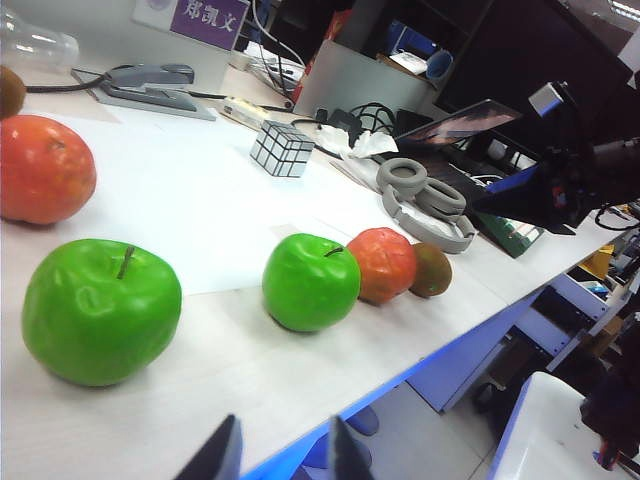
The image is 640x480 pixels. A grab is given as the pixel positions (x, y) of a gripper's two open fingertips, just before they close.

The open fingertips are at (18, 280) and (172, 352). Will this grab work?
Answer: Yes

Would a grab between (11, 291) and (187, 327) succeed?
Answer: Yes

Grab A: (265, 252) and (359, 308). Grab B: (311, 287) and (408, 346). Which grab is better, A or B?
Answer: A

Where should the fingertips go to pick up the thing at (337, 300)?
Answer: [[263, 254], [359, 307]]

